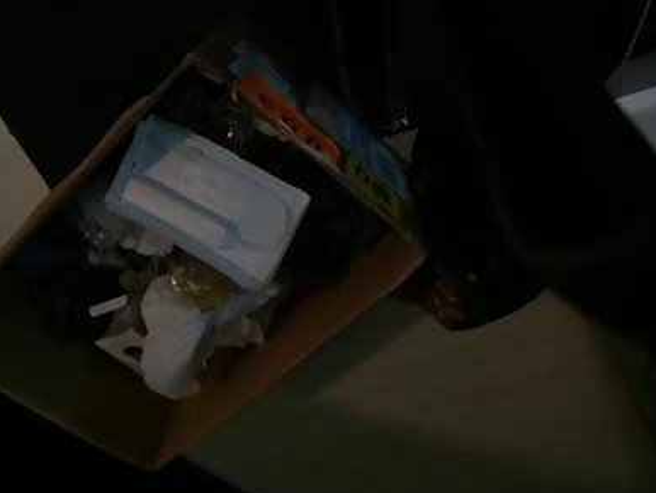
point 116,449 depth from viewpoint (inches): 29.8
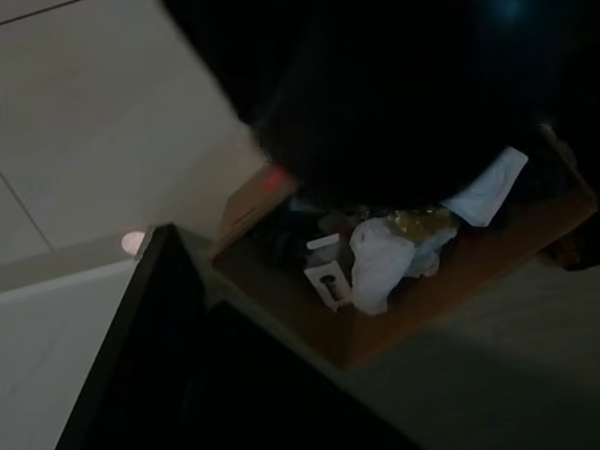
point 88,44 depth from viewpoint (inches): 26.6
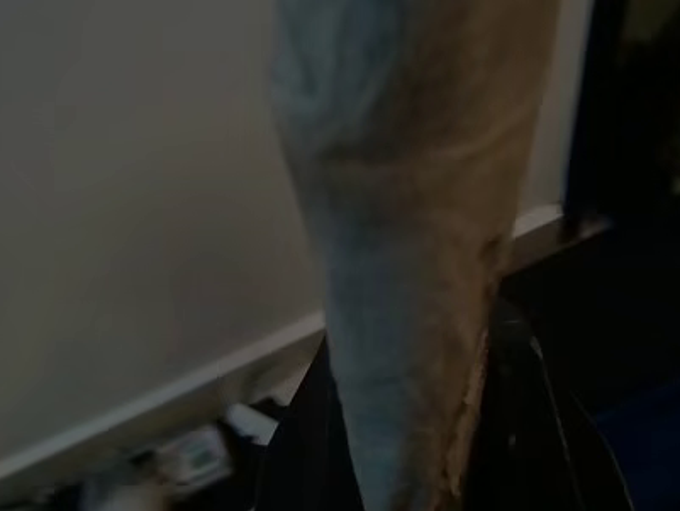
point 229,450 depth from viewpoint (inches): 26.3
